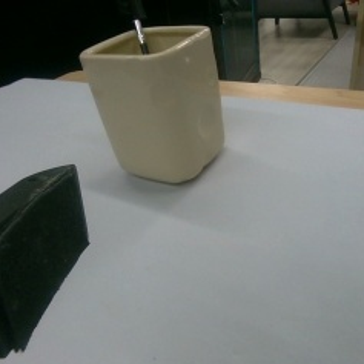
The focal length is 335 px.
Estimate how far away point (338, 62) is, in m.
2.493
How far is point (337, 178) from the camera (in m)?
0.264
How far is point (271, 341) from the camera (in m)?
0.165
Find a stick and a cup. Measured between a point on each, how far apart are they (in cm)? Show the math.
Stick: at (140, 36), depth ≈ 27.9 cm
Cup: at (157, 100), depth ≈ 22.9 cm
Gap across the image ≈ 7.1 cm
Depth gap = 27.9 − 22.9 = 5.0 cm
Distance = √(gap across the image² + depth gap²) = √(7.1² + 5.0²) = 8.7 cm
